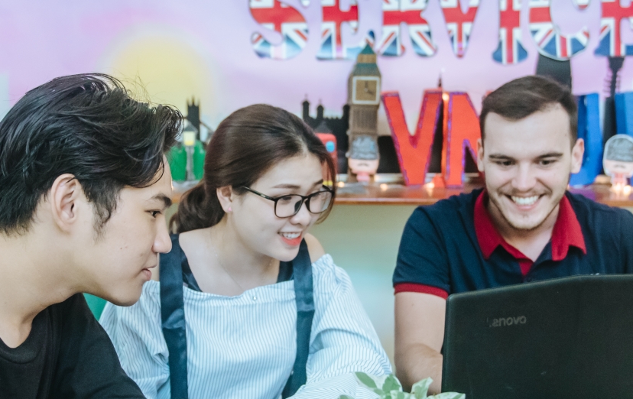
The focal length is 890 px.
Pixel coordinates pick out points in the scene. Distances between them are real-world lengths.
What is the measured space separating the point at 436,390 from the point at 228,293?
50cm

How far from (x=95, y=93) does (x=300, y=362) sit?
3.00ft

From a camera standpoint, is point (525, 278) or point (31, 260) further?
point (525, 278)

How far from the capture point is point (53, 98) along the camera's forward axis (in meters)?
1.23

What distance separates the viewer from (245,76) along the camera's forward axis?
3.85 m

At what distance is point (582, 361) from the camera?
1226 millimetres

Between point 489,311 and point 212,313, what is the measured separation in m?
0.91

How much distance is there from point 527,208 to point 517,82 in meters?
0.31

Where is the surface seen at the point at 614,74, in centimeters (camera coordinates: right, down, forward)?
(124, -52, 387)

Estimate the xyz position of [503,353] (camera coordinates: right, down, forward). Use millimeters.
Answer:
(242, 201, 1166)

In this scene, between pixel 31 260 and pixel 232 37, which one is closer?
pixel 31 260

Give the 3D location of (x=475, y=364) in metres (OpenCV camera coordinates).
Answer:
(0.20, 0.21, 1.15)

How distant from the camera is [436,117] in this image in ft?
12.1

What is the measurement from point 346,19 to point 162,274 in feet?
7.10

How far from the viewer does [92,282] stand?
4.11 feet

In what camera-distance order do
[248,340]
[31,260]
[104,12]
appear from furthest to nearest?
[104,12]
[248,340]
[31,260]

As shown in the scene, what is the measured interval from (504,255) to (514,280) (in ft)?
0.21

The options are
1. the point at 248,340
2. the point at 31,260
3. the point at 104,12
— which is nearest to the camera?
the point at 31,260

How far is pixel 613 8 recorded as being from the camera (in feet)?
12.6

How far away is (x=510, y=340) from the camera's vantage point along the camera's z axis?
1.17 metres

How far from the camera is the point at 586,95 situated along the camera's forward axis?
379 cm

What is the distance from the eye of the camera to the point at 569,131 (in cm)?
220

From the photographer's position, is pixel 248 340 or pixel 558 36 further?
pixel 558 36
